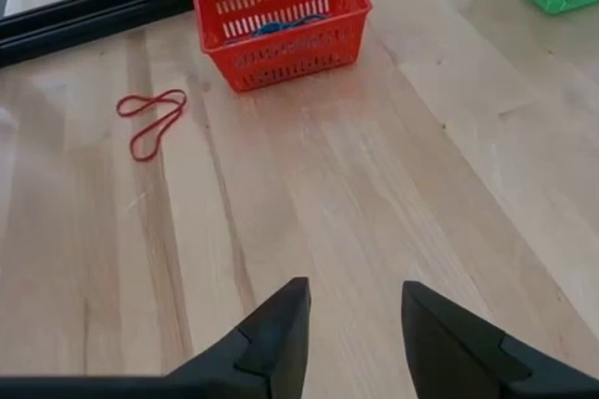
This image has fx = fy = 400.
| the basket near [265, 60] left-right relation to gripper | left |
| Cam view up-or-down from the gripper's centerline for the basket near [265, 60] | up |
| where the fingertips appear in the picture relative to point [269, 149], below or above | below |
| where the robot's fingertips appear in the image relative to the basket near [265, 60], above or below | below |
